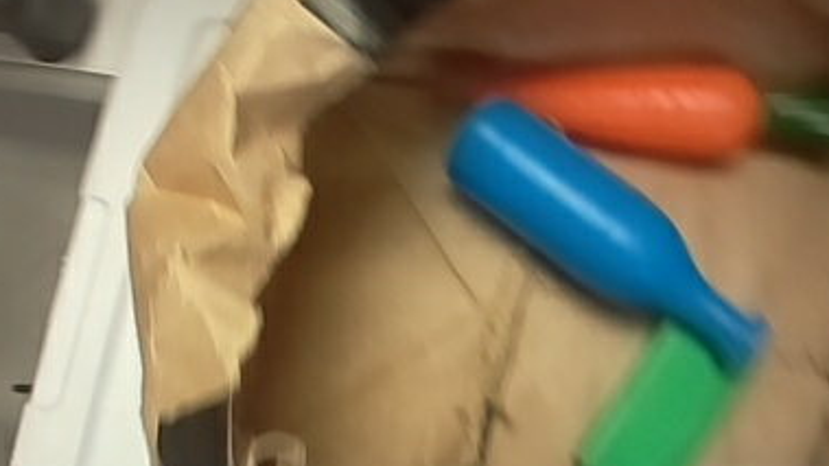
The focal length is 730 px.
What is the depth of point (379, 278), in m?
0.257
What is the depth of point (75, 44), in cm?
30.5
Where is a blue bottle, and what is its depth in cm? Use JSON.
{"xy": [517, 167], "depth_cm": 22.7}
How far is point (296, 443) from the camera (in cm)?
24.7
